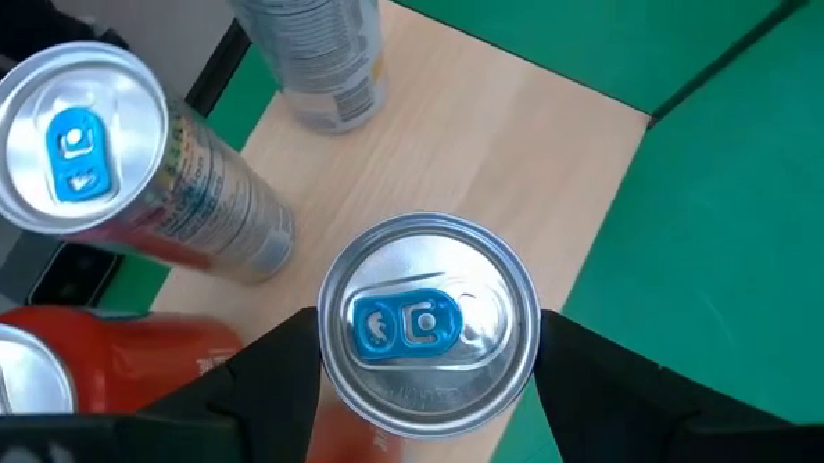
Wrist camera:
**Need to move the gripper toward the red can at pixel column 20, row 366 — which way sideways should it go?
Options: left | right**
left

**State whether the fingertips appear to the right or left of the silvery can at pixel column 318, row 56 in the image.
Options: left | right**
right

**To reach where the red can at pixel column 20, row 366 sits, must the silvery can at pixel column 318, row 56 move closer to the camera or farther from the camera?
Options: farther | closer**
closer

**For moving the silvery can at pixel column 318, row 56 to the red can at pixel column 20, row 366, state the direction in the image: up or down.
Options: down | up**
down

